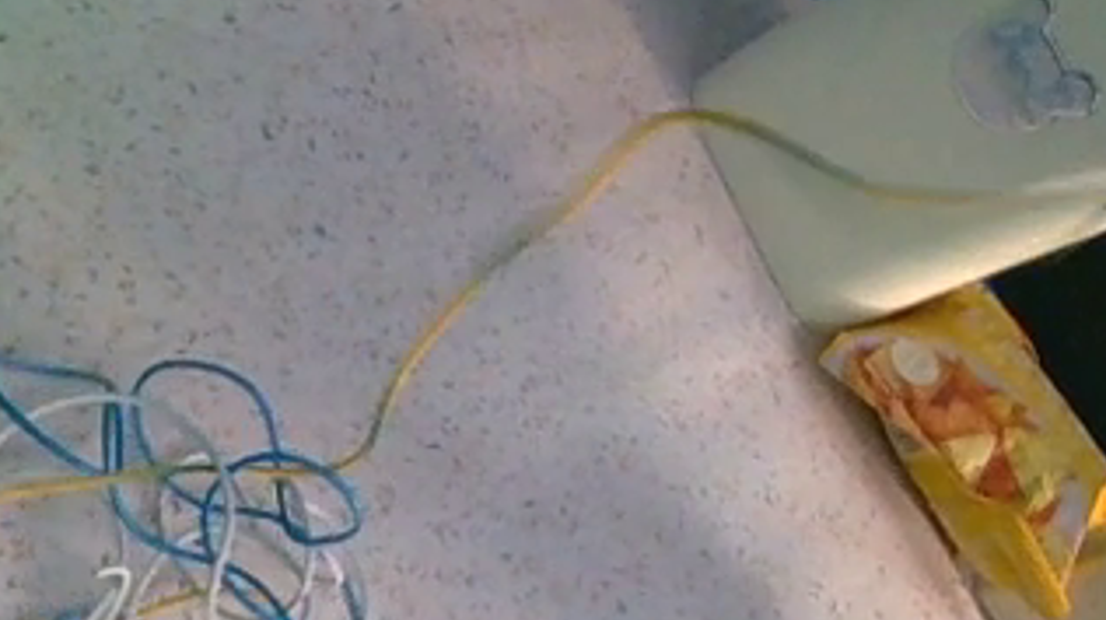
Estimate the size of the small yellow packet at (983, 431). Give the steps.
Real size ≈ 10.8 cm
Edges: (900, 317), (1073, 555)
Size in the image = sqrt((1073 - 900)^2 + (555 - 317)^2) = 294 px
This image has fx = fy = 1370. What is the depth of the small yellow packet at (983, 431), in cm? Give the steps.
Distance from the camera = focal length * real size / size in the image = 1370 * 10.8 / 294 = 50.3 cm
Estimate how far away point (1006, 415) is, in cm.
51.7
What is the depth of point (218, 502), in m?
0.33
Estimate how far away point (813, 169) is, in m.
0.52
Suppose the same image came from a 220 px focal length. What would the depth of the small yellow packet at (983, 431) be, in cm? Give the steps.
Distance from the camera = focal length * real size / size in the image = 220 * 10.8 / 294 = 8.1 cm
